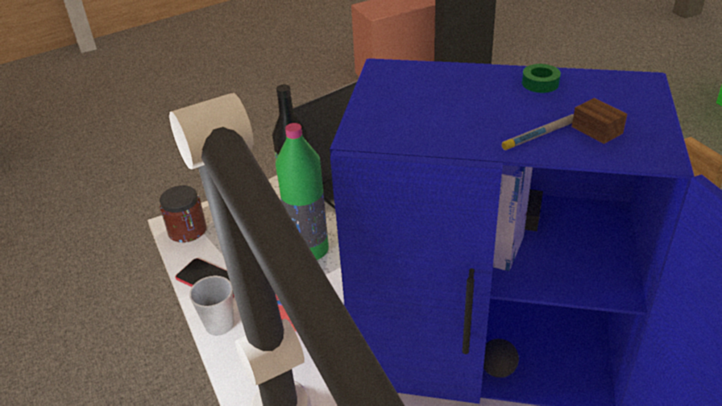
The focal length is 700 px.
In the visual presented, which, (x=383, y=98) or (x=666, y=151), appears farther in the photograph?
(x=383, y=98)

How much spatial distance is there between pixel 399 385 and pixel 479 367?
0.151 meters

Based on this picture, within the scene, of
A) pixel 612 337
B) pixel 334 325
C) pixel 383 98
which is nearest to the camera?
pixel 334 325

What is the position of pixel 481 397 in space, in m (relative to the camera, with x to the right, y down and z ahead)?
(0.207, 0.335, 1.207)

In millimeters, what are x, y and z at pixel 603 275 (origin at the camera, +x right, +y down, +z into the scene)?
(370, 110, 1072)

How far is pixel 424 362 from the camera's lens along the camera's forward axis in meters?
1.155

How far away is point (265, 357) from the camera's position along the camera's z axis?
3.467 feet

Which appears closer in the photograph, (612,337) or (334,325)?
(334,325)

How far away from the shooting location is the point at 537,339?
129.4 centimetres

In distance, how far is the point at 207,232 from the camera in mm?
1585

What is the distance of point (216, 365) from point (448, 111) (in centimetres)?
65.0

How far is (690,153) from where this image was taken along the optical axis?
233.7 centimetres

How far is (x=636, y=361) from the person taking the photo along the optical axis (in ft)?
3.516

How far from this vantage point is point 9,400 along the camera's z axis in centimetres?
212.0

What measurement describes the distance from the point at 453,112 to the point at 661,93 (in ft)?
0.995

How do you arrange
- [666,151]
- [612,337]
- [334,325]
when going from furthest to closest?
1. [612,337]
2. [666,151]
3. [334,325]

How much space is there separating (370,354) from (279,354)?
378 millimetres

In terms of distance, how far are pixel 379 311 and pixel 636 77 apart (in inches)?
20.66

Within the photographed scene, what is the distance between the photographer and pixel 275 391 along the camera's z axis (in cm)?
111.4

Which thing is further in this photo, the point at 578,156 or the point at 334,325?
the point at 578,156

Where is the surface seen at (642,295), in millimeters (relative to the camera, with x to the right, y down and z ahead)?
(416, 136, 1036)

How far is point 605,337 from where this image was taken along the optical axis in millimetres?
1289

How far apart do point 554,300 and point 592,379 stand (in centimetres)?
27.2
